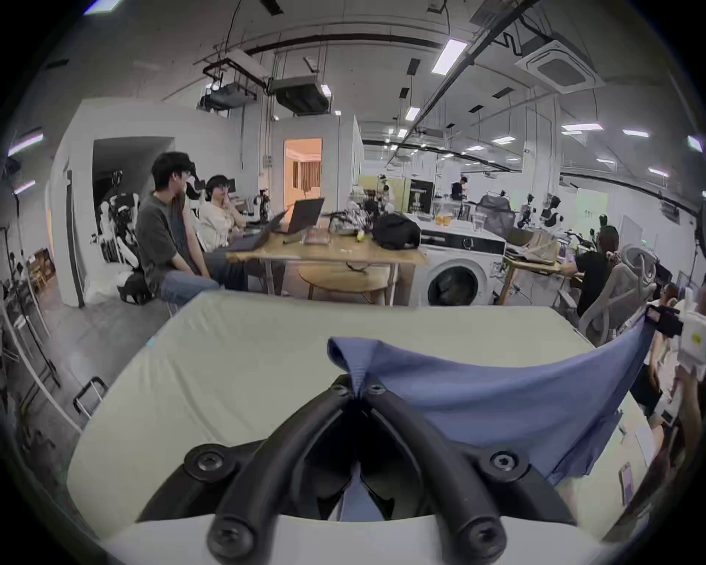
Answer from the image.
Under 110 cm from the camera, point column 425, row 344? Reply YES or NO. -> YES.
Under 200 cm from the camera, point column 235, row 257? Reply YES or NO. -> YES.
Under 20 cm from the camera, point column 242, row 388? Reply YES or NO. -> NO.
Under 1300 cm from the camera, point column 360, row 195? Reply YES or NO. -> YES.
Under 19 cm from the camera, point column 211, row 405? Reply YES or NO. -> NO.
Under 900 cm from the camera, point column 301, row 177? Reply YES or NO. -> YES.
